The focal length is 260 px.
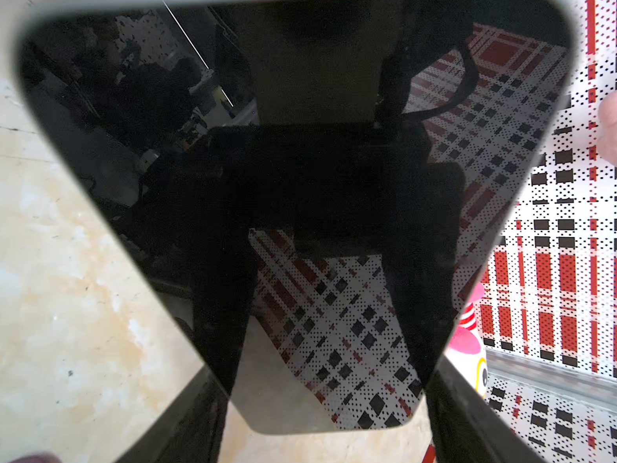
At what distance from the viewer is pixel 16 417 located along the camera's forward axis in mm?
130

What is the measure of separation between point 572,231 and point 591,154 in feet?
0.392

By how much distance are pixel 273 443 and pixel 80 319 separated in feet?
0.545

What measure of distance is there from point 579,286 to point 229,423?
1.915 ft

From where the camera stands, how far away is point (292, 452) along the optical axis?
231 millimetres

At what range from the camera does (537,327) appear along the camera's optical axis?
497 mm

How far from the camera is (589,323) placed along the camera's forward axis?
437 mm

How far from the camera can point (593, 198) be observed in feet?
1.285

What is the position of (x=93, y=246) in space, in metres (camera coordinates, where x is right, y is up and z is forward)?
(-0.115, -0.008, 0.148)

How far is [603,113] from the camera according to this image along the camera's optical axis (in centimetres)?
29.7

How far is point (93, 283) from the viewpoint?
0.148 m

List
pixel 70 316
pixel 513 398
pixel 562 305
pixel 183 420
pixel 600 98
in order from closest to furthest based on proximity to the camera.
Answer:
pixel 183 420
pixel 70 316
pixel 600 98
pixel 562 305
pixel 513 398

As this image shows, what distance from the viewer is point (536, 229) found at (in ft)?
1.501

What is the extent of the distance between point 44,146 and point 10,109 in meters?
0.018

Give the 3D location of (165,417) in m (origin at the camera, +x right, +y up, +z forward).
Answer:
(-0.036, -0.043, 0.069)

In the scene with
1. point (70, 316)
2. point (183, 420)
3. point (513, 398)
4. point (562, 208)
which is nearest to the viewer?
point (183, 420)

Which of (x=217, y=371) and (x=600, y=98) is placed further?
(x=600, y=98)

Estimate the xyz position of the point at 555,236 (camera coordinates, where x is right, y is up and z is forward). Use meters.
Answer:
(0.436, -0.008, 0.440)

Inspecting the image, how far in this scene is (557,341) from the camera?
0.480 m

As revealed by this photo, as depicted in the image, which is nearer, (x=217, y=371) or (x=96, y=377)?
(x=217, y=371)

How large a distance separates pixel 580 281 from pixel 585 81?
0.302 meters

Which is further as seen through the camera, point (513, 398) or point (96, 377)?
point (513, 398)

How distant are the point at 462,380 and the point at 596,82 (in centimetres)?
51.8
